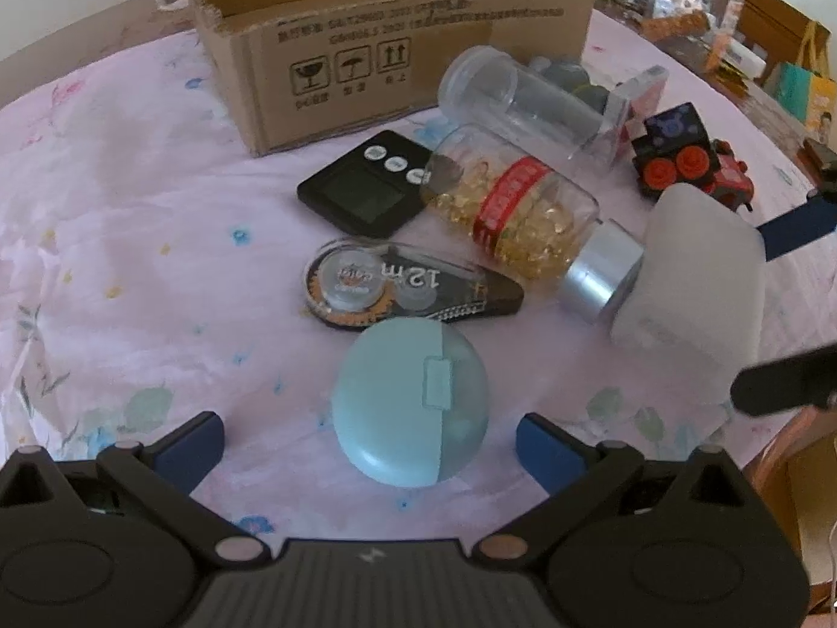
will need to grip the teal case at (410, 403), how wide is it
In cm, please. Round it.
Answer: 5 centimetres
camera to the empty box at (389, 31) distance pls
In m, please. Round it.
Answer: 0.20 metres
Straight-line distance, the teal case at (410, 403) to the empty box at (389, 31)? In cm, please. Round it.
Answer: 18 centimetres
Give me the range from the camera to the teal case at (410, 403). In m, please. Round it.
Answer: 0.13 metres
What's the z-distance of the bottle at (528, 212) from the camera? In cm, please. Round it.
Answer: 16 centimetres
